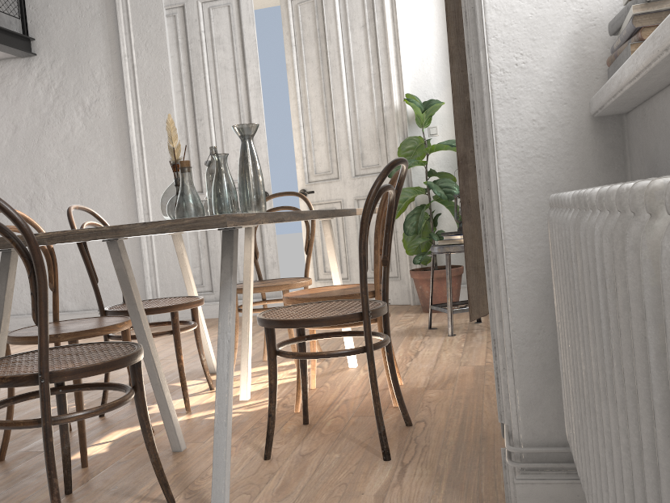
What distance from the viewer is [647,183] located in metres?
0.57

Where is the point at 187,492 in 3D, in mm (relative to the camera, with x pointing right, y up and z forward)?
(-426, -696, 2066)

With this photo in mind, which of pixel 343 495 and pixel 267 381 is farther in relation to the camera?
pixel 267 381

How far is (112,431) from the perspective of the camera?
2785mm

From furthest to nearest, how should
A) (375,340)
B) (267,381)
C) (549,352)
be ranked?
(375,340) > (267,381) > (549,352)

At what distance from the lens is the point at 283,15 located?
6.21 meters

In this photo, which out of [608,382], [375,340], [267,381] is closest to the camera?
[608,382]

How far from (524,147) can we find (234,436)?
5.05 ft

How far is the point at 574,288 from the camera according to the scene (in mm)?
1072

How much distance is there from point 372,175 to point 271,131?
42.4 meters

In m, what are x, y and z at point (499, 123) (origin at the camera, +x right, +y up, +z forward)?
(0.36, 0.29, 1.61)

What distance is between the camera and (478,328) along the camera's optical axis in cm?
436

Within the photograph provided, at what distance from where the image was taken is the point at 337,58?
593cm

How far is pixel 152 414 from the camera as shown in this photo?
2994mm

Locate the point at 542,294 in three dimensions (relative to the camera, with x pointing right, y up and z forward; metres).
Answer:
(0.46, -0.10, 1.61)

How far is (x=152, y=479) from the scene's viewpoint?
219 centimetres

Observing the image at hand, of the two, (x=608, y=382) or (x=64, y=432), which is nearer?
(x=608, y=382)

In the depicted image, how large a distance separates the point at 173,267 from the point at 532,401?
16.0 ft

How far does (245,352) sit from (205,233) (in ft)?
10.1

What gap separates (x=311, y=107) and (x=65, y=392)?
4.46 meters

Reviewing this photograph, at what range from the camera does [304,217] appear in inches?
87.0

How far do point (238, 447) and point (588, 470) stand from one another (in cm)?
157

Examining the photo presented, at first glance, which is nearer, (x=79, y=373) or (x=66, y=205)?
(x=79, y=373)
